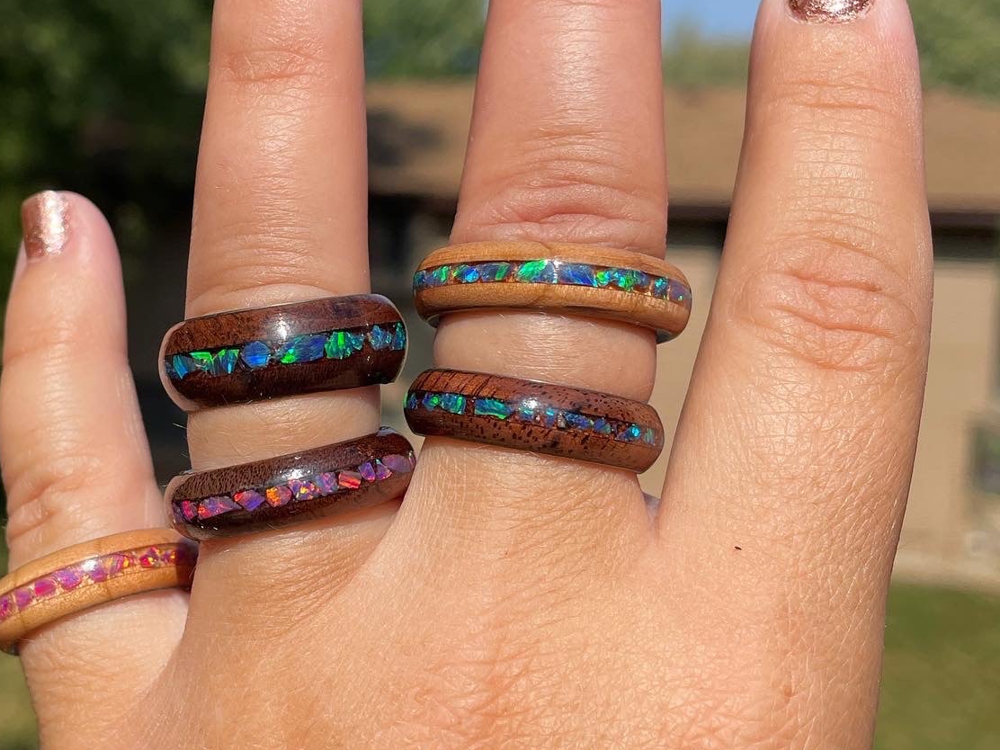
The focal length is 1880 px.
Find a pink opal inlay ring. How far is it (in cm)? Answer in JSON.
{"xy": [292, 487], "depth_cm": 17.1}
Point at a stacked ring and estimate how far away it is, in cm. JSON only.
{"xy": [555, 284], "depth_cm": 17.0}
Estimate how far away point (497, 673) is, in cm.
16.7
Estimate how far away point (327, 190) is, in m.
0.181
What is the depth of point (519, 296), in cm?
17.1
